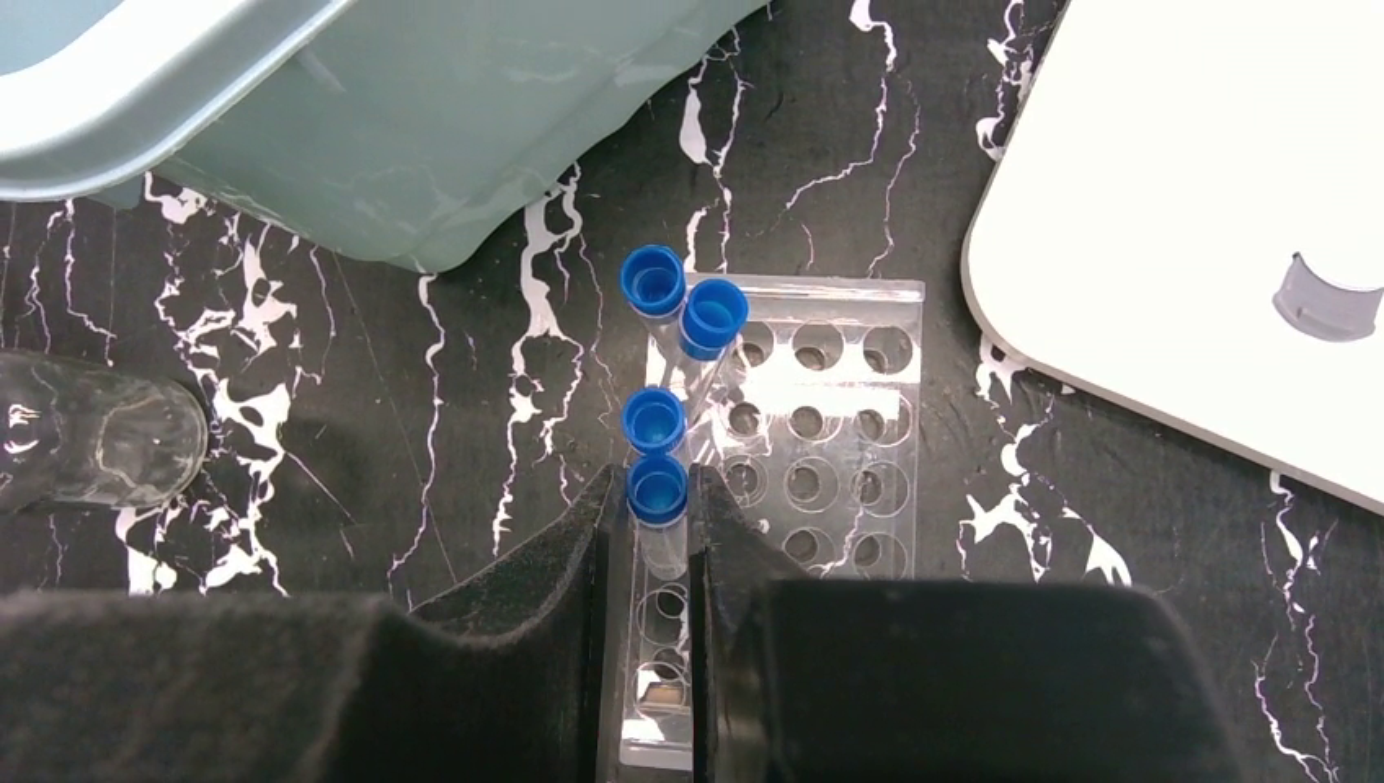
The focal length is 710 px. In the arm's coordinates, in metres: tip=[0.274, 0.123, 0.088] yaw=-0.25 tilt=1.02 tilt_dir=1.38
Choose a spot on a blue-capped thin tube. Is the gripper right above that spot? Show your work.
Blue-capped thin tube: pixel (660, 490)
Where the gripper would land: (656, 482)
Gap right in the image ≈ 0.001 m
Gap up in the image ≈ -0.002 m
Image right, in the arm's axes = (cos(yaw), sin(yaw)) = (cos(-0.25), sin(-0.25)) = (0.969, -0.247)
Image up, in the arm's axes = (-sin(yaw), cos(yaw)) = (0.247, 0.969)
Move = gap right × image right + gap up × image up = 0.001 × (0.969, -0.247) + (-0.002) × (0.247, 0.969) = (0.000, -0.002) m
Target = tip + move = (0.274, 0.123) + (0.000, -0.002) = (0.274, 0.121) m
Length of the move = √(0.000² + (-0.002)²) = 0.002 m
Lined up (within 0.02 m)? 0.002 < 0.02, so yes
